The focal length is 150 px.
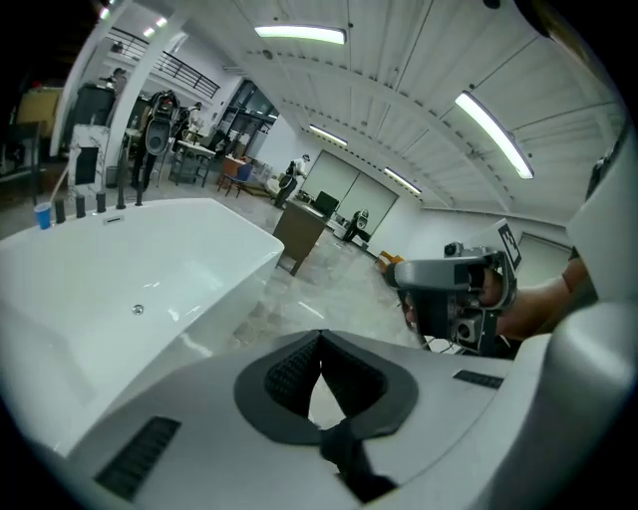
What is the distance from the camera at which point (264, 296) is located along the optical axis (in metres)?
1.27

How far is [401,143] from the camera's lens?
98.45 inches

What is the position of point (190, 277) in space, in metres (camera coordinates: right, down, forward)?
(-0.872, 0.144, 0.858)

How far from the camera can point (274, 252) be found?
856mm

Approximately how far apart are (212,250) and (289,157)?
15.638 ft

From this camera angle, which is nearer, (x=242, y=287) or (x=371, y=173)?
(x=242, y=287)

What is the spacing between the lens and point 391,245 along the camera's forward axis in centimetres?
474.5

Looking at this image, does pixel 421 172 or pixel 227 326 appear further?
pixel 421 172

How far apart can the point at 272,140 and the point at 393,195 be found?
446.3 centimetres

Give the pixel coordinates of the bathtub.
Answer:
(120, 289)

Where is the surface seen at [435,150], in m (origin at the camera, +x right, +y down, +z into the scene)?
(2.150, -1.936, 1.992)

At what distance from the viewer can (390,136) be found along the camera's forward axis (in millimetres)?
2509

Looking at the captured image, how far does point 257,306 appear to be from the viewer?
3.734 ft

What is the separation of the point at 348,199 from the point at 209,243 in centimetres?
439.2

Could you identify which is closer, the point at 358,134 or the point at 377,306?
the point at 377,306

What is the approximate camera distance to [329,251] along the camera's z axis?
3.36 m

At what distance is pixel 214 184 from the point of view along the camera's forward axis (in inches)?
120.58

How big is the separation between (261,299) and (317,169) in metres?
4.51
